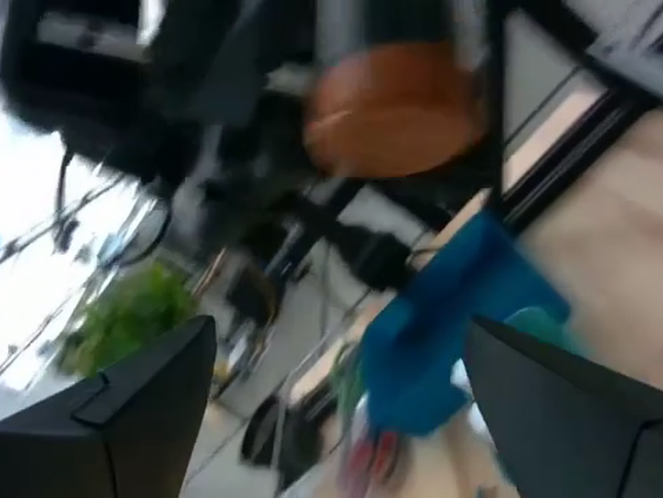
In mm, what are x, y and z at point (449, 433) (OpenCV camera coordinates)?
(130, 205, 505)

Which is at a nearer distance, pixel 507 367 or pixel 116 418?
pixel 116 418

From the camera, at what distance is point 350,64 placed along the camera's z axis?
0.090 metres

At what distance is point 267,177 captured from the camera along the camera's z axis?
176mm

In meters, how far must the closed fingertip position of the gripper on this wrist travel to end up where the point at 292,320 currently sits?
4.244

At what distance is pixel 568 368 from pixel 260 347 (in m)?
4.633

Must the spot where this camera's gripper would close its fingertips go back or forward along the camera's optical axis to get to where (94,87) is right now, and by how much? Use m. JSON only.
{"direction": "forward", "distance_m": 0.031}

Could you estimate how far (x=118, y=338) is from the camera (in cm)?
55.4

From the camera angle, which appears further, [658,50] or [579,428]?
[658,50]

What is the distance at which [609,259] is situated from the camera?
1.519ft

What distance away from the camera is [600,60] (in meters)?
0.512

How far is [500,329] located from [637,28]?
59.0 cm

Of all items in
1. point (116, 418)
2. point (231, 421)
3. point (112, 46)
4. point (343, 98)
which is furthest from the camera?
point (231, 421)

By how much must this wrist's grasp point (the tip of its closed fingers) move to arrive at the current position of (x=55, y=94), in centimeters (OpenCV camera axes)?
(-8.8, -6.8, 2.4)

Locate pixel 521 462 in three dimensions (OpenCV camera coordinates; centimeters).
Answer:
(3.6, 4.0, 8.6)

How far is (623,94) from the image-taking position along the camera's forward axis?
0.538m

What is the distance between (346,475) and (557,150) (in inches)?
20.06

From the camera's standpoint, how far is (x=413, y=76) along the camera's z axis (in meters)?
0.087

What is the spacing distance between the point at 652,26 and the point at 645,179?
22.1cm

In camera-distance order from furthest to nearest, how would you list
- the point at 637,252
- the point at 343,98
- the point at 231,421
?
the point at 231,421, the point at 637,252, the point at 343,98

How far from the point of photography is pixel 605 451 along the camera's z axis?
6.7cm

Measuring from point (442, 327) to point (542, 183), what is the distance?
22.8cm

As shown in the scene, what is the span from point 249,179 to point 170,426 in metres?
0.116

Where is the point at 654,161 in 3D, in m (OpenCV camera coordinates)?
(0.336, -0.092, 0.491)

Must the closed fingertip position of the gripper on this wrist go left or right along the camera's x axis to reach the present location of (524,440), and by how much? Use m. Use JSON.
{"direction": "right", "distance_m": 0.034}

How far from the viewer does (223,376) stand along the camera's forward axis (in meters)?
4.643

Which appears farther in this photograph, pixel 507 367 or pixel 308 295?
pixel 308 295
